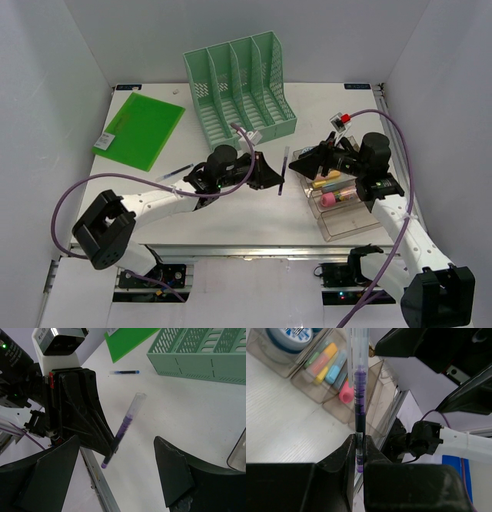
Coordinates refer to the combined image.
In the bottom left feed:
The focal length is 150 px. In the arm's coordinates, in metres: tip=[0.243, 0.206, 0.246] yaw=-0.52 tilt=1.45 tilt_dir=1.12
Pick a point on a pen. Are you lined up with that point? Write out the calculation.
Pen: pixel (128, 418)
Where the gripper would land if lowered vertically: (176, 478)
Offset right in the image ≈ 0.005 m (as if seen from straight overhead; perspective puts the point's pixel left of the landing spot)
Offset up in the image ≈ 0.030 m
Image right, in the arm's axes = (cos(yaw), sin(yaw)) = (cos(-0.52), sin(-0.52)) = (0.868, -0.497)
Image up, in the arm's axes = (-sin(yaw), cos(yaw)) = (0.497, 0.868)
Move = offset right × image right + offset up × image up = 0.005 × (0.868, -0.497) + 0.030 × (0.497, 0.868) = (0.019, 0.024) m
New position = tip + move = (0.243, 0.206) + (0.019, 0.024) = (0.262, 0.230) m
Length of the move = √(0.019² + 0.024²) = 0.031 m
Lined up (within 0.02 m)? 0.031 ≥ 0.02, so no
